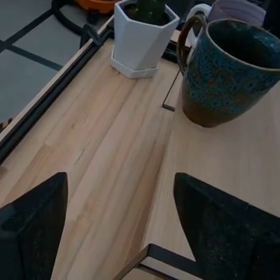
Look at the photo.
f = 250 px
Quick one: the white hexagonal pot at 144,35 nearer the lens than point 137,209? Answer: Nope.
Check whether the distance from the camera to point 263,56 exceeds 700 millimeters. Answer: Nope.
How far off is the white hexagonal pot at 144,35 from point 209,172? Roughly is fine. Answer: Best guess: 35 centimeters.
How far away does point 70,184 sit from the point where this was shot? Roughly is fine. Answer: I'd say 41 centimeters.
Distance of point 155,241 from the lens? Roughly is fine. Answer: Estimated at 25 centimeters.
